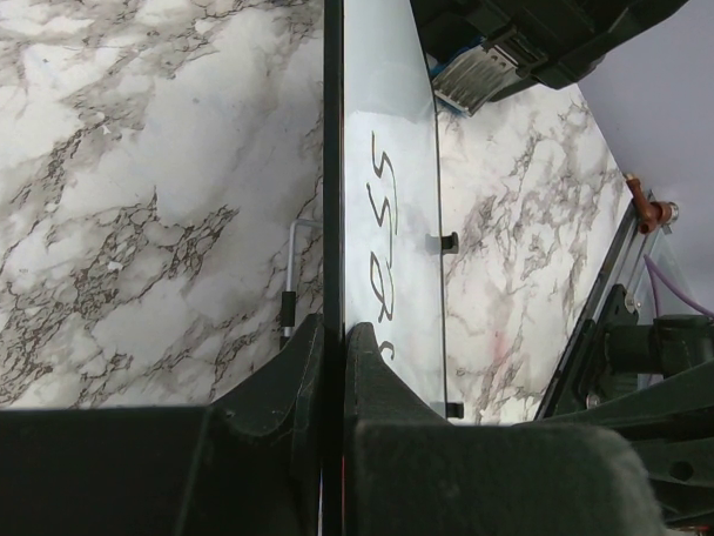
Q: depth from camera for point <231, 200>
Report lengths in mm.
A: Its depth is about 330 mm.
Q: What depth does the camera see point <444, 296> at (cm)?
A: Maybe 43.8 cm.
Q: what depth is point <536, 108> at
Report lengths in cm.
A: 59.3 cm from the camera.
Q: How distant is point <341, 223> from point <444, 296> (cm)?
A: Around 31.8 cm.
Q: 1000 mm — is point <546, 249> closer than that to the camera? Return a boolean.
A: True
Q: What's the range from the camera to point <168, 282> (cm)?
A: The depth is 29.7 cm.
